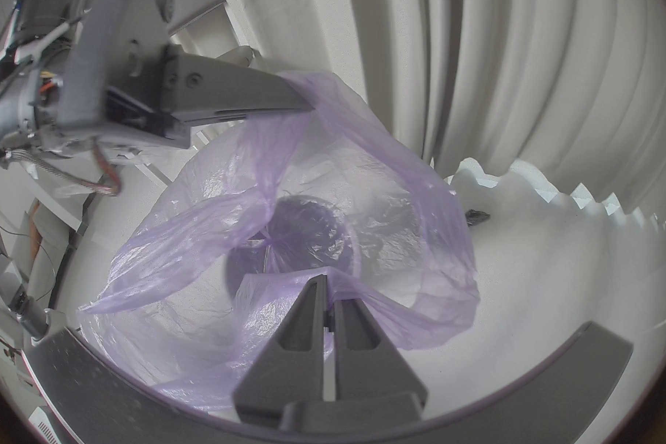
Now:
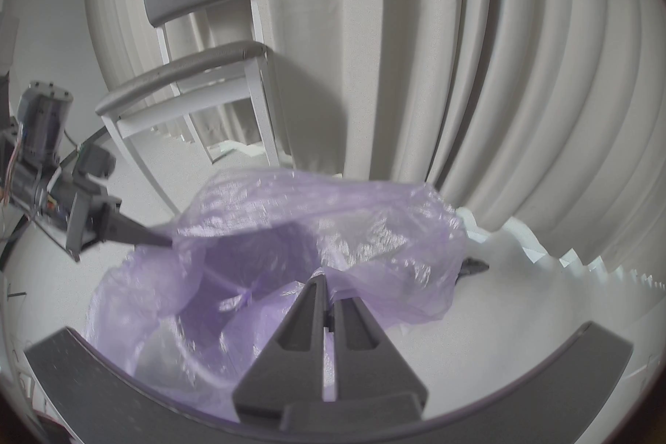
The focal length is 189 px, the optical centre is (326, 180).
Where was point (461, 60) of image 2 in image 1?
[431, 24]
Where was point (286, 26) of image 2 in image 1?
[266, 28]
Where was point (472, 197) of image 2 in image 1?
[474, 146]
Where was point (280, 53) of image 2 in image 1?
[267, 55]
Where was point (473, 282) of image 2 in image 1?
[485, 229]
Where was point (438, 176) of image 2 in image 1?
[436, 131]
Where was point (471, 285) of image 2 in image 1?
[484, 232]
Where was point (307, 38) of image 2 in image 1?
[288, 34]
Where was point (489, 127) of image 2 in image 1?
[474, 80]
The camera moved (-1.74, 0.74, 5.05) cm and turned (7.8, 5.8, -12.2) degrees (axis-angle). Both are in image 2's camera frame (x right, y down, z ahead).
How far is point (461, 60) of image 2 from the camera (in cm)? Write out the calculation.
In image 1: (431, 24)
Lens distortion: too large to triangulate
Depth by eye ~ 22.3 cm
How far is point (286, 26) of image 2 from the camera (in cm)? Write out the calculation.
In image 1: (266, 28)
Lens distortion: too large to triangulate
Depth by eye ~ 32.6 cm
